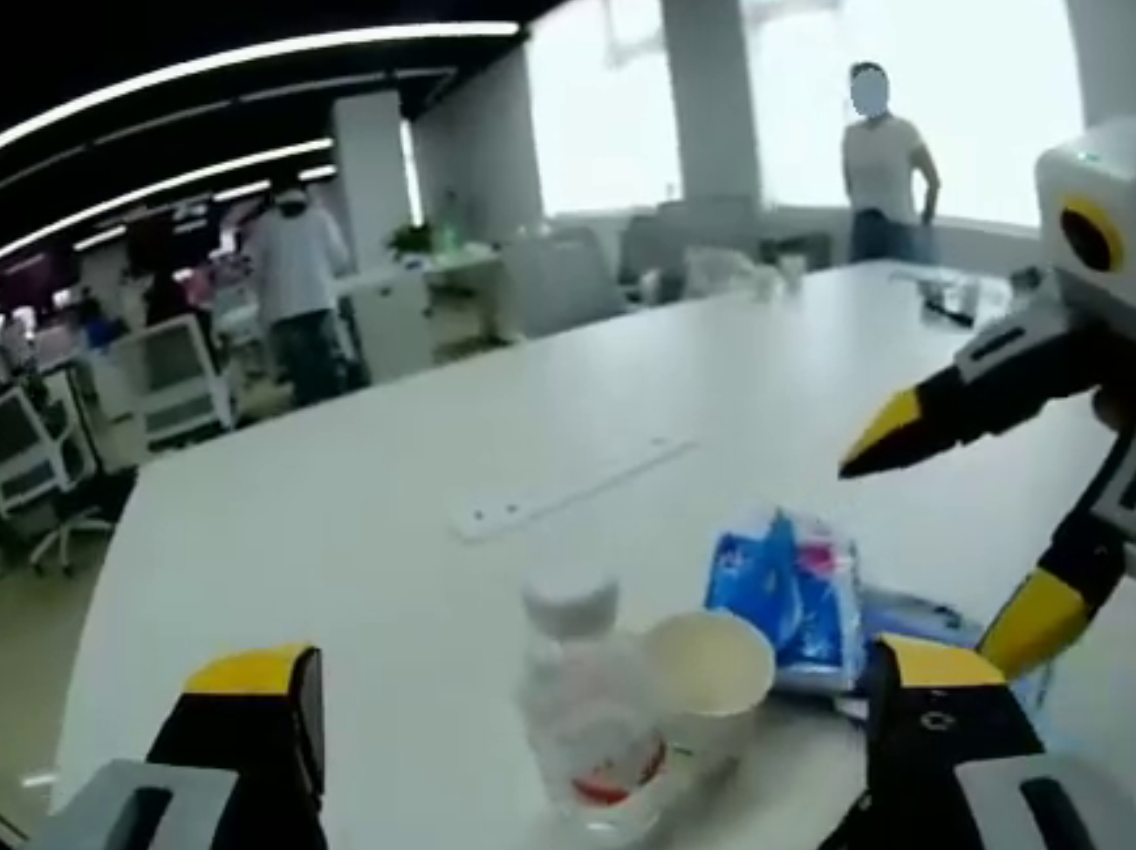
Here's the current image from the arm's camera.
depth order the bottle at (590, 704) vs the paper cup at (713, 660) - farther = The paper cup.
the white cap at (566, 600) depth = 16.8 centimetres.
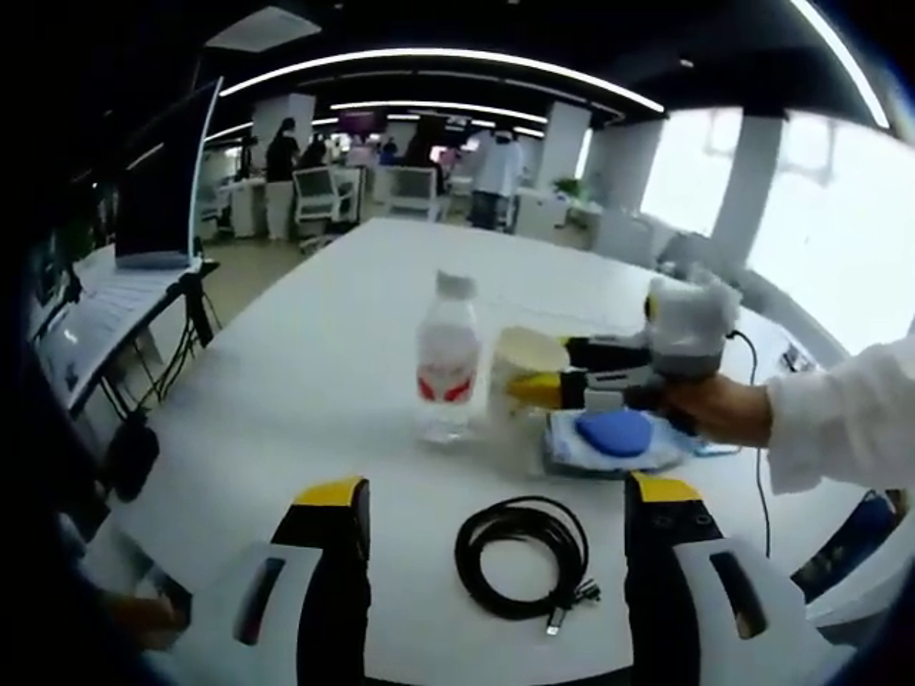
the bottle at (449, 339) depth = 23.4 centimetres.
